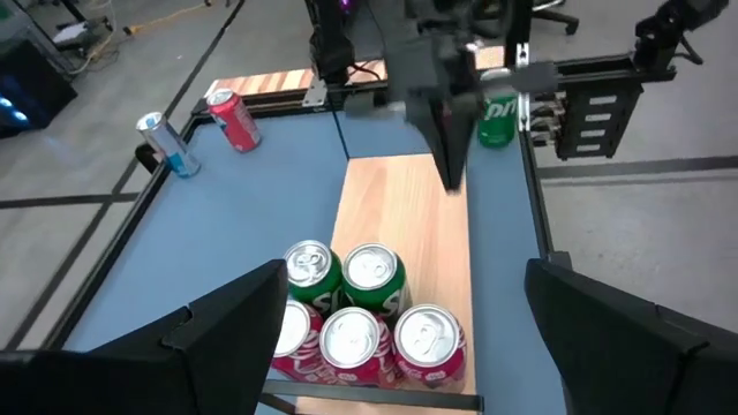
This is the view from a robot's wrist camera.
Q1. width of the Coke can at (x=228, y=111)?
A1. 6.3 cm

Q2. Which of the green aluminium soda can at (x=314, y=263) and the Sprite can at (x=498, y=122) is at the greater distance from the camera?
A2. the Sprite can

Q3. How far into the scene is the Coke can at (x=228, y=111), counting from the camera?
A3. 73.0 cm

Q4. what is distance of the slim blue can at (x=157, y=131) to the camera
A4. 70.1 cm

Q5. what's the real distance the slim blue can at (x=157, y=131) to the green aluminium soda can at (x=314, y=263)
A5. 52.0 cm

